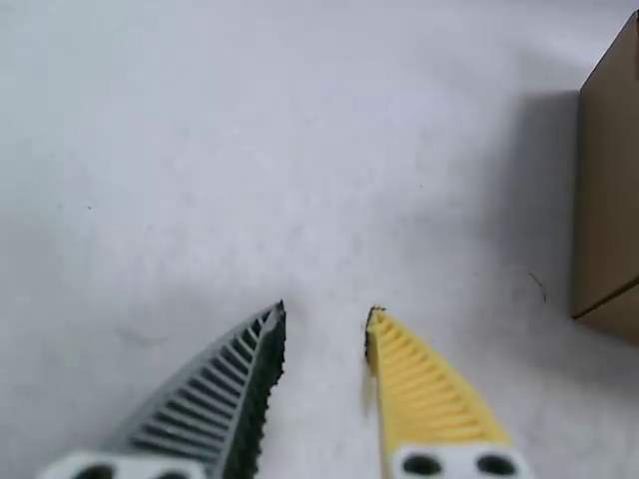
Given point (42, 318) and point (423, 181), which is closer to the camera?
point (42, 318)

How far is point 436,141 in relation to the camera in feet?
0.744

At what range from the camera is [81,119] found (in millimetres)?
209

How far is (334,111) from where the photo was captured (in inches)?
9.07

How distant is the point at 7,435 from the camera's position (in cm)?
13.8

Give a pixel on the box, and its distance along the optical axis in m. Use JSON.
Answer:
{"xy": [609, 200], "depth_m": 0.180}

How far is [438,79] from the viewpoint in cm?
25.3

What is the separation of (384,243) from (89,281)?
0.116 meters

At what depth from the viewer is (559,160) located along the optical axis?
0.228m

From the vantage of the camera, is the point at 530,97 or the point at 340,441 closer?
the point at 340,441

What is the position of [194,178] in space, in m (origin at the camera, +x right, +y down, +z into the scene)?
(-0.056, -0.027, 0.199)

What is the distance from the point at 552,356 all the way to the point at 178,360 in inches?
5.43

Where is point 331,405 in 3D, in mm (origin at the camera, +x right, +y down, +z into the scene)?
(4, 56, 154)

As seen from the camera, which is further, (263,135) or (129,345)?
(263,135)

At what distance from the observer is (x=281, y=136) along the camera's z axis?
0.713 feet

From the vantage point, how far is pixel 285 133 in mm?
219

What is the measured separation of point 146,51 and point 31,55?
0.055 meters
